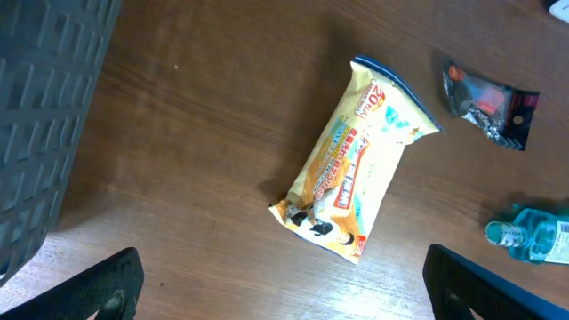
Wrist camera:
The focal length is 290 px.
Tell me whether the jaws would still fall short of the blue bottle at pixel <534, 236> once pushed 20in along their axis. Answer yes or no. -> No.
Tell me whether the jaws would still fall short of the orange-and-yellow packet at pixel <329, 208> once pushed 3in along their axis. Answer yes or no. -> Yes.
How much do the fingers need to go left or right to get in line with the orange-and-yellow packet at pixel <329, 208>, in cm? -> It's 4.5cm to the right.
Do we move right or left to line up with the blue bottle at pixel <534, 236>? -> right
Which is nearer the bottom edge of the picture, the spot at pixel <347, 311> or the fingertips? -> The spot at pixel <347, 311> is nearer the bottom of the picture than the fingertips.
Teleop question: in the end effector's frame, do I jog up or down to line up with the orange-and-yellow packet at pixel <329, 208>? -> Move the gripper down.
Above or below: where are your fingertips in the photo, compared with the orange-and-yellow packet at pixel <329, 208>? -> In the photo, the fingertips are below the orange-and-yellow packet at pixel <329, 208>.
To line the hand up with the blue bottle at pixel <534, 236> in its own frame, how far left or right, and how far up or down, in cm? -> Move 32.1cm to the right and 17.8cm down.
